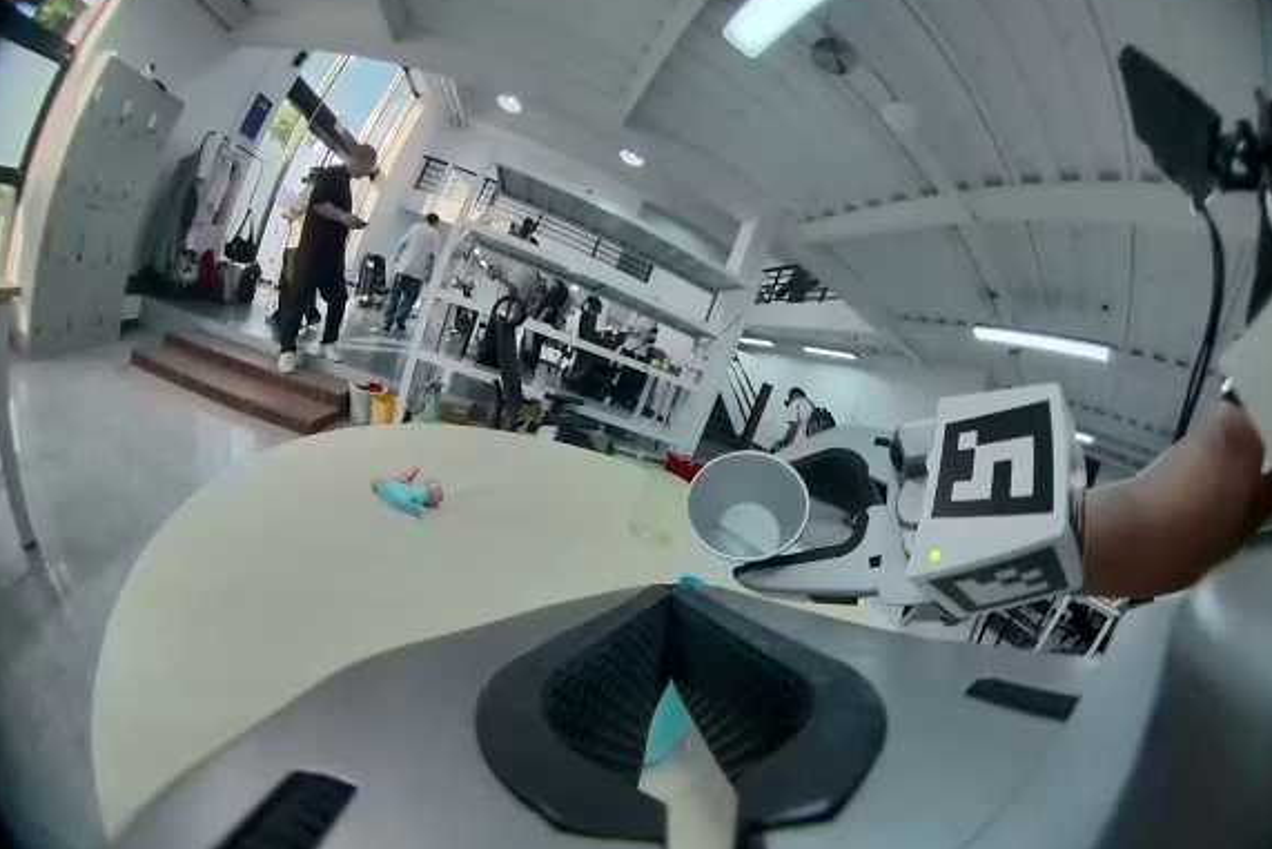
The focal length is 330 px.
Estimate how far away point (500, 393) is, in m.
1.498
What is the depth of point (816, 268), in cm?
307.0
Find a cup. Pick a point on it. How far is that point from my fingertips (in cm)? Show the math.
Where the fingertips would meet: at (685, 579), depth ≈ 11.0 cm
Cup: at (749, 511), depth ≈ 22.9 cm
Ahead = object depth - fingertip depth = 22.9 - 11.0 = 11.9 cm
Right of the fingertips ≈ 5.4 cm
Down from the fingertips ≈ 0.8 cm
Distance = √(ahead² + right² + down²) = √(11.9² + 5.4² + 0.8²) = 13.1 cm
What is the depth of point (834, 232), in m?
2.490
